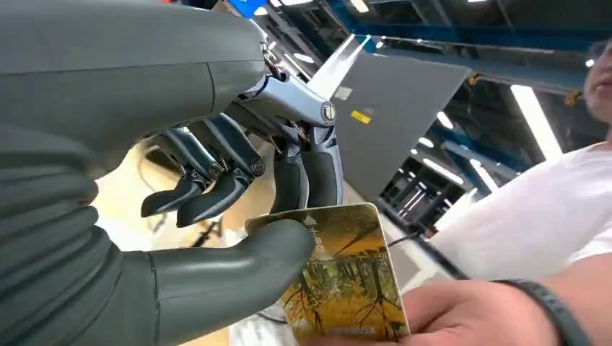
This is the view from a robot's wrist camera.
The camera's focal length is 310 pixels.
Query: Let me know the depth of pixel (x=123, y=171). I need it in inches.
Result: About 21.6 inches
